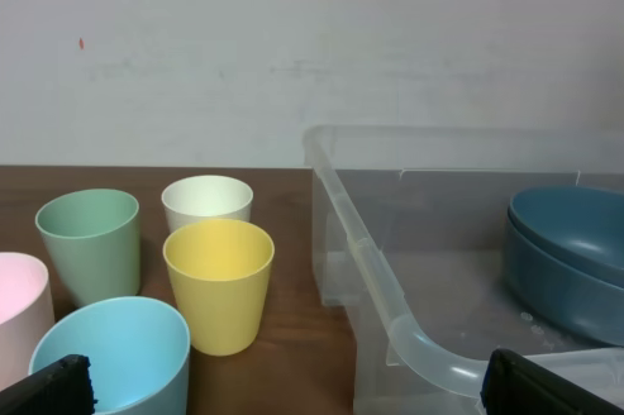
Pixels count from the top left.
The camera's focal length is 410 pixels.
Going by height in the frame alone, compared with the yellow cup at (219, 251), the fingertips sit lower.
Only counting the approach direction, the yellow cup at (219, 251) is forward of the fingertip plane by 0.22 m.
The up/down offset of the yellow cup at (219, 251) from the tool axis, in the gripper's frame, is 0.09 m down.
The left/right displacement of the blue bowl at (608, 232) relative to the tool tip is 0.32 m right.
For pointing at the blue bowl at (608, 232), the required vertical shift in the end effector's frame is down.
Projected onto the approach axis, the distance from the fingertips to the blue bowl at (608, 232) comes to 0.29 m.
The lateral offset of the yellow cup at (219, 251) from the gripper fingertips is 0.05 m left.
